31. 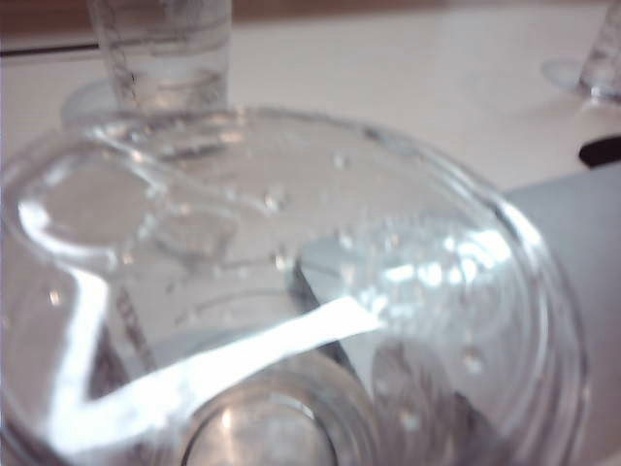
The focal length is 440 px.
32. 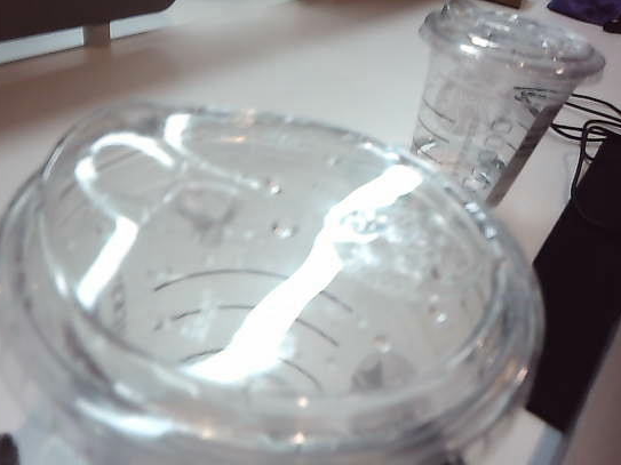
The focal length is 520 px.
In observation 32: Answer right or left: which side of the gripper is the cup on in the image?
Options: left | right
right
